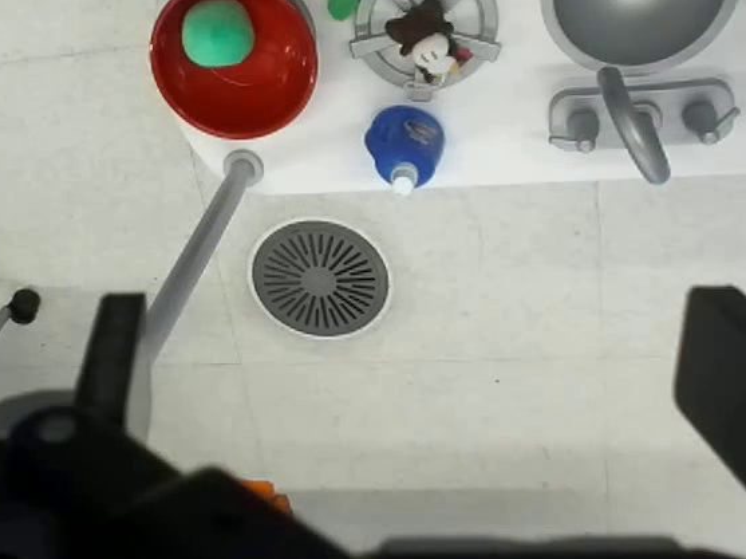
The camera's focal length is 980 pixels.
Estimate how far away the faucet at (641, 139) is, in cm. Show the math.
Real size ~ 10.8 cm
Opposite edges: (604, 66), (663, 182)
Size in the image = sqrt((663 - 604)**2 + (182 - 66)**2) = 130 px
Distance = focal length * real size / size in the image = 980 * 10.8 / 130 = 81.4 cm
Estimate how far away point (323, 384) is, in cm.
179.0
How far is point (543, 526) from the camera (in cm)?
184.3
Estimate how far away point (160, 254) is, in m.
1.707
